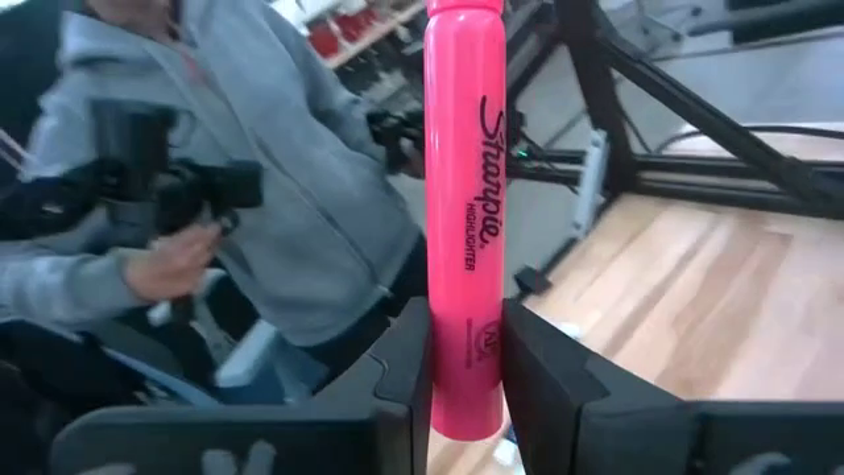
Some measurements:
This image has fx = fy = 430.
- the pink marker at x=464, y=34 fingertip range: 64 mm.
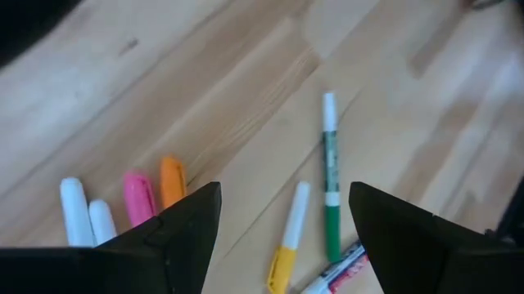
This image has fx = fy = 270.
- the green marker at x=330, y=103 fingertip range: 121 mm.
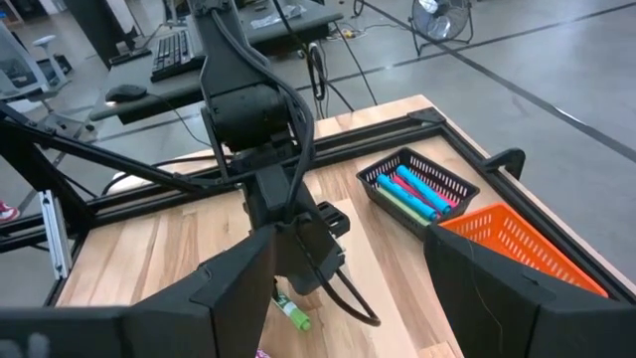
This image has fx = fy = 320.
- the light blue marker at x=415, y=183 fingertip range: 436 mm.
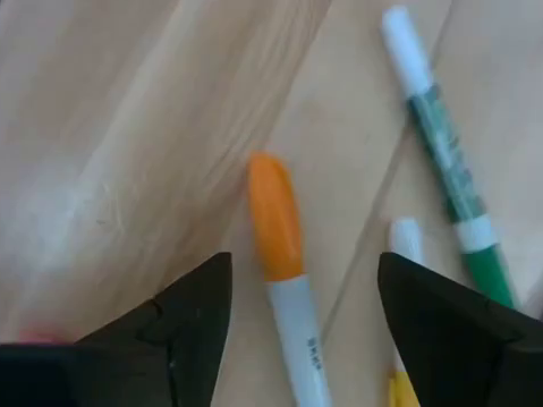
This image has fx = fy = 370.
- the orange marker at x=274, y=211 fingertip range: 21 mm.
